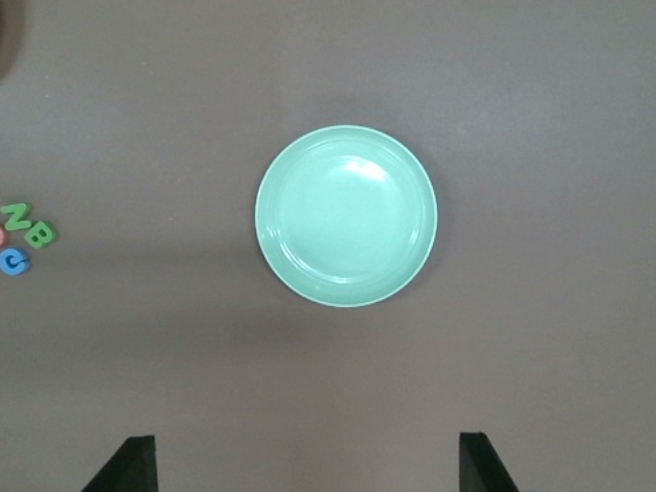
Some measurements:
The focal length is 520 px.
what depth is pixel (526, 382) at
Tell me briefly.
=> Close to 23.4 inches.
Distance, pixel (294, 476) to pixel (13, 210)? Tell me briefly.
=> Looks like 18.2 inches.
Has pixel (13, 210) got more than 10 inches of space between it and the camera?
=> Yes.
